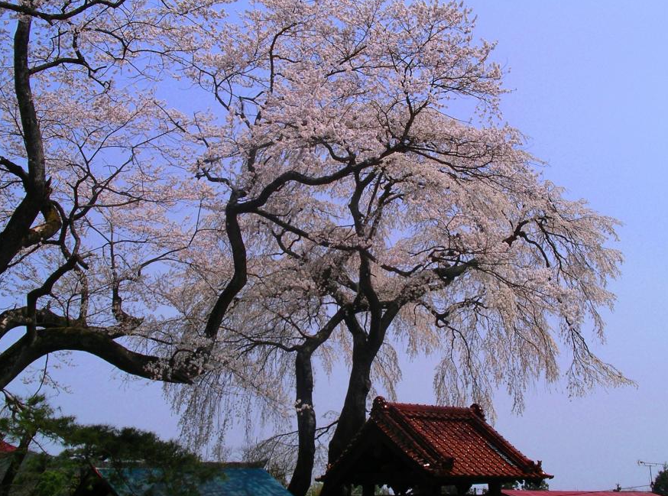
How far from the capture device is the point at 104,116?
10.3 m

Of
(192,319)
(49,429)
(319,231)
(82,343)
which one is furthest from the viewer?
(319,231)

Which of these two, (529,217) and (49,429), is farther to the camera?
(529,217)

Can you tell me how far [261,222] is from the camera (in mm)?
13318

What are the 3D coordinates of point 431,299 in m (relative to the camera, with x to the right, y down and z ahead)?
(1.81, 0.95, 13.03)

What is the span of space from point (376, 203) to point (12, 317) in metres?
7.15

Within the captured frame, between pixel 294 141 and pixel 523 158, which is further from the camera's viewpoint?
pixel 523 158

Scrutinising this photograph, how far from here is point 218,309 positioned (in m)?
10.0

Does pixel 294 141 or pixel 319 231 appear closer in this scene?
pixel 294 141

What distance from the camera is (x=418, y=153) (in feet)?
40.4

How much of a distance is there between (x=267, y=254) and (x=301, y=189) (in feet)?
4.92

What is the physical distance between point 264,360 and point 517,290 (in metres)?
5.08

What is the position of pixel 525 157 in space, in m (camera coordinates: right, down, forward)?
(3.76, -1.77, 13.73)

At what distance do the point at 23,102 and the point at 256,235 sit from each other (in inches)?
247

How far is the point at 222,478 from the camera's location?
797cm

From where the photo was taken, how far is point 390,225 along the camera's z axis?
1486cm

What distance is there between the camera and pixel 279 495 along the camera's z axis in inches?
343

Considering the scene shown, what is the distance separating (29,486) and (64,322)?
2704mm

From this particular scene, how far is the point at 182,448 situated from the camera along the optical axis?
26.0 ft

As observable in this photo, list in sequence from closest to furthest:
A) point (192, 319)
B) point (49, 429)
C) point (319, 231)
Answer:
1. point (49, 429)
2. point (192, 319)
3. point (319, 231)

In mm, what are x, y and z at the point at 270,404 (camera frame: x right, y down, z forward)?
(-999, 2452, 11016)

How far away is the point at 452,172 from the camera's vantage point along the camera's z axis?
41.4 ft

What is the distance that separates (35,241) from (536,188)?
29.5 ft
